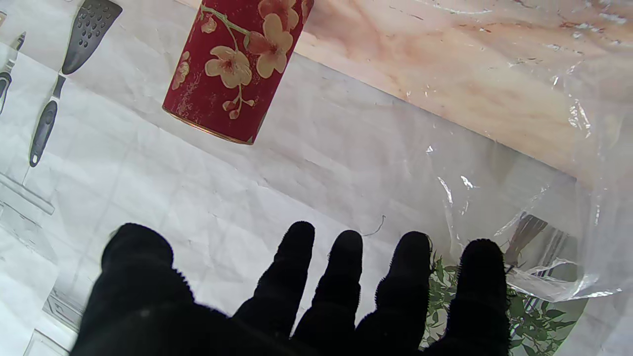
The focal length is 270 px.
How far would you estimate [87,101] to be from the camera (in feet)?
1.699

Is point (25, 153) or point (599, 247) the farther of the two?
point (25, 153)

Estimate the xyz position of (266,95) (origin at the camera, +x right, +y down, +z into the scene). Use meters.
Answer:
(-0.049, -0.090, 0.271)

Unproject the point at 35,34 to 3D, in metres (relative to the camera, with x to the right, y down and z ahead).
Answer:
(-0.551, -0.296, 0.519)

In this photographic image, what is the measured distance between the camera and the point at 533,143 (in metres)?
0.406

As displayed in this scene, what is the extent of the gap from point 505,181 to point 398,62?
1.004ft

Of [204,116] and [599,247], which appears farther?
[599,247]

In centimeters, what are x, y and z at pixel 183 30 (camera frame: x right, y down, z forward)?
(-24.9, -29.2, 50.6)

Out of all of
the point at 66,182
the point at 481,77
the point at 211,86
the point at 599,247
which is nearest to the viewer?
the point at 211,86

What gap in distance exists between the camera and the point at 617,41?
0.546 feet

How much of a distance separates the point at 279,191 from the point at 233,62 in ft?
0.918

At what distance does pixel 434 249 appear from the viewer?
1.588 ft

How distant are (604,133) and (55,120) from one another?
85.8 centimetres

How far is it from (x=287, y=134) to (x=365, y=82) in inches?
6.66

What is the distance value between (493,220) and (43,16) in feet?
3.072

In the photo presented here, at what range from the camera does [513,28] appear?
20.0 cm

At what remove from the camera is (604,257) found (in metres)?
0.461

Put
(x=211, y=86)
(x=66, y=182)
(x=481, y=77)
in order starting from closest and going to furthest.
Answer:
(x=211, y=86) < (x=481, y=77) < (x=66, y=182)

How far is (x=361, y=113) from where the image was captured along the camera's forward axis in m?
0.491

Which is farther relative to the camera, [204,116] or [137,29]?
[137,29]

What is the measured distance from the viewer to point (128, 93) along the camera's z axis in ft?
1.685

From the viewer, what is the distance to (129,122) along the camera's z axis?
1.687 ft

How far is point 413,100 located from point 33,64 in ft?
2.402
